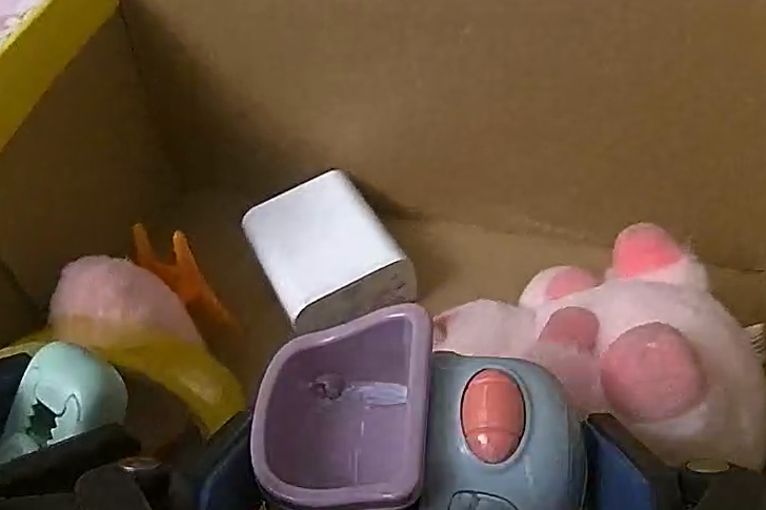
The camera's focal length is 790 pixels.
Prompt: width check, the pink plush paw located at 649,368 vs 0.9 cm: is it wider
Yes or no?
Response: yes

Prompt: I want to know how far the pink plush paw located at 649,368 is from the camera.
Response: 6.2 in

